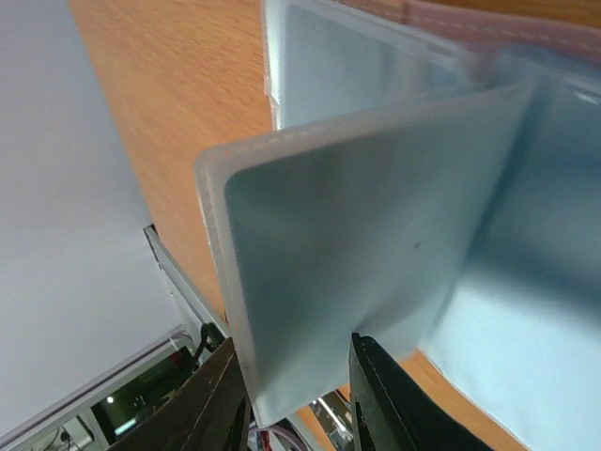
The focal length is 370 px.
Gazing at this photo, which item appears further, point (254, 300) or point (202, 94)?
point (202, 94)

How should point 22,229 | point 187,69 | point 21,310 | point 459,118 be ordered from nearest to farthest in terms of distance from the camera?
point 459,118 → point 187,69 → point 22,229 → point 21,310

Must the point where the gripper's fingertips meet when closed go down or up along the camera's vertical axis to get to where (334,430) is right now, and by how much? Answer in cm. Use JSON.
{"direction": "down", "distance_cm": 12.4}

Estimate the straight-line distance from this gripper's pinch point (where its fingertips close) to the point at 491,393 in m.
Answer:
0.068

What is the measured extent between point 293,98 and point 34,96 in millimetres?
416

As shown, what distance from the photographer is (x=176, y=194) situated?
33.6 centimetres

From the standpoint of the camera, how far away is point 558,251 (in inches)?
3.06

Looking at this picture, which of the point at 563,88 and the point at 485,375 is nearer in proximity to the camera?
the point at 563,88

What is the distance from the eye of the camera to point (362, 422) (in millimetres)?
82

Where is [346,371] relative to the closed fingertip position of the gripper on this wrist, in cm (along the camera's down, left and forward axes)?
(0.8, -1.3, 0.7)

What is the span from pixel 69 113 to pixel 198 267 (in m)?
0.246

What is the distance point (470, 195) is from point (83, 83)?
1.588ft

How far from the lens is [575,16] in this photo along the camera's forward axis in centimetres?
5.9

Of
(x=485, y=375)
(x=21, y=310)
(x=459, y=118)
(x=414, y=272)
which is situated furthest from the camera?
(x=21, y=310)

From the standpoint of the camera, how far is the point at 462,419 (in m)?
0.138

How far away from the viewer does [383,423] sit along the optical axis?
0.205 feet

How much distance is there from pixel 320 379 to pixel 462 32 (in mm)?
87

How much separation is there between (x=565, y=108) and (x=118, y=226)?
60.2 cm

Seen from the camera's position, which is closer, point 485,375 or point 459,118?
point 459,118

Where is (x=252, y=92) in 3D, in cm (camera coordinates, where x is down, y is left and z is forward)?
(-5.3, 1.8, 14.9)

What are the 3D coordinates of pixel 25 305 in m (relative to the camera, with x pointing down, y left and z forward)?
(0.122, 0.401, 0.539)

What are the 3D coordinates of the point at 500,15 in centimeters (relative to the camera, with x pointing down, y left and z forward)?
(-3.8, -3.7, 6.8)

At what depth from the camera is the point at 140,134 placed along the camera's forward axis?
33.8 cm

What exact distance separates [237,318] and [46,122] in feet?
1.576

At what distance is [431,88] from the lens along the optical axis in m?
0.085

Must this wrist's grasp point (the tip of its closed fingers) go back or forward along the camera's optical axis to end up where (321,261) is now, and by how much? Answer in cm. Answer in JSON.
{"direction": "back", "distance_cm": 2.7}

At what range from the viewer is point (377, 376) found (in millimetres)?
70
